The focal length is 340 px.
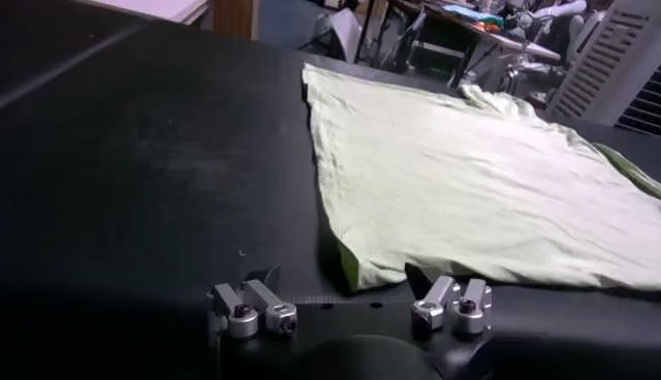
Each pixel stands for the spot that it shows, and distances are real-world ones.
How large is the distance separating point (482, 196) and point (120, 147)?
0.375m

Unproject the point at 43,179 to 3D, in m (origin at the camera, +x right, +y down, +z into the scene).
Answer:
(-0.213, -0.009, 0.248)

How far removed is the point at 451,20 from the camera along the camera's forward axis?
188.4 cm

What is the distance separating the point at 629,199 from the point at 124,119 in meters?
0.664

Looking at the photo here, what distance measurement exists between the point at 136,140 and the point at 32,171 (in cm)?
8.2

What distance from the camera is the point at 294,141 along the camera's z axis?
1.269ft

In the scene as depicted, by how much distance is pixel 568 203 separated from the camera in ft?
1.412

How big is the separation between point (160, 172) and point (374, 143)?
0.824 ft

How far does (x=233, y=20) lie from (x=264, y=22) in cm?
322.1

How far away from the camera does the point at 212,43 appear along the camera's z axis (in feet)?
1.889

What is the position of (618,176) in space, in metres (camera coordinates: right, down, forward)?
(0.472, -0.025, 0.553)

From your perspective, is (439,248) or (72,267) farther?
(439,248)

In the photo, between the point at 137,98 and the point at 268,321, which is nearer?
the point at 268,321

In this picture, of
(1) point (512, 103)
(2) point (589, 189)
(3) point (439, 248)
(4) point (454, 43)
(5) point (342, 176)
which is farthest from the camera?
(4) point (454, 43)

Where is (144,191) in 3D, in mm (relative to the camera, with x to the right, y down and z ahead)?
(-146, 0, 264)

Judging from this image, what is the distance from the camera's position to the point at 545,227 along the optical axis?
0.365 m

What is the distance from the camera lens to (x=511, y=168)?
473 mm

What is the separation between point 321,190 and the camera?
0.319 m

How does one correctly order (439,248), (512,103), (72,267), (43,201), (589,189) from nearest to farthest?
(72,267)
(43,201)
(439,248)
(589,189)
(512,103)

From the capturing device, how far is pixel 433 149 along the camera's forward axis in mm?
463

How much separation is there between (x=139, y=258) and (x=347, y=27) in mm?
3347

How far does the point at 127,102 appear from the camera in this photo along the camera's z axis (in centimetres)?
36.2

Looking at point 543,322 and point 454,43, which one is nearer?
point 543,322
